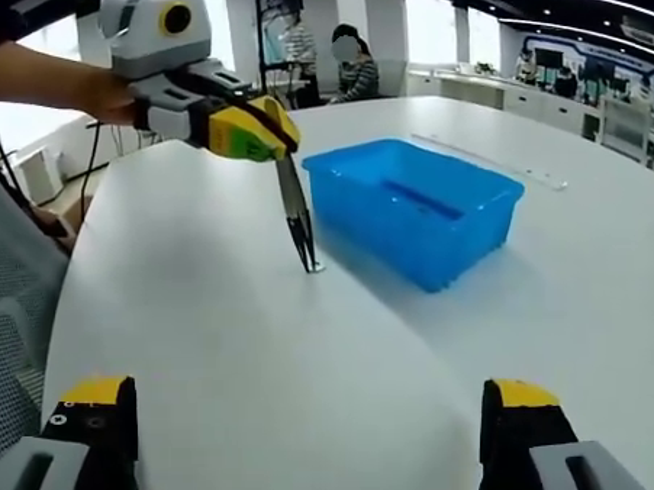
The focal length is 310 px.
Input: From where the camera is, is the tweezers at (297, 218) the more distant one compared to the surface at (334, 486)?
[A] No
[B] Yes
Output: B
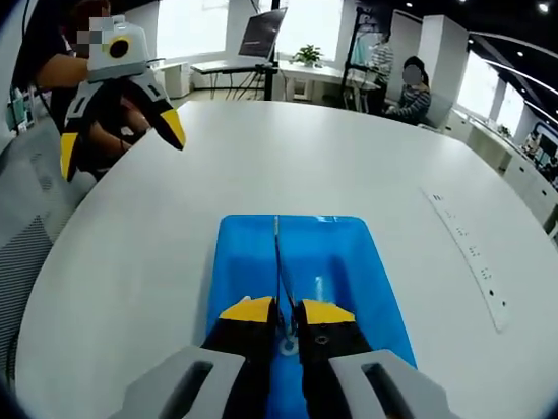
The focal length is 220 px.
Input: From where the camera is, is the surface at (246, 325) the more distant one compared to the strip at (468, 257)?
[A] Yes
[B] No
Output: B
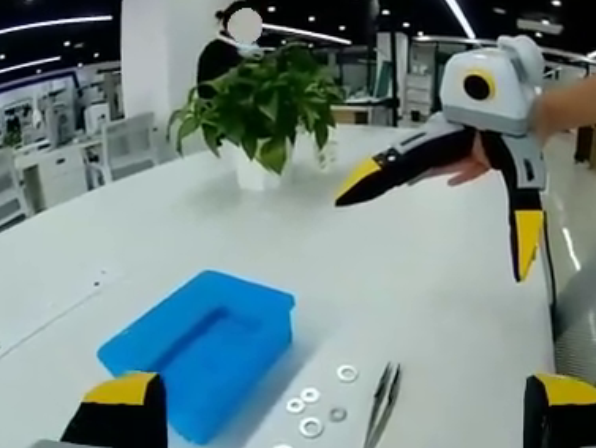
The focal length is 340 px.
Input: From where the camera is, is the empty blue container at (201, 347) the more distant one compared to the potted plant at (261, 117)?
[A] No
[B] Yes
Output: A
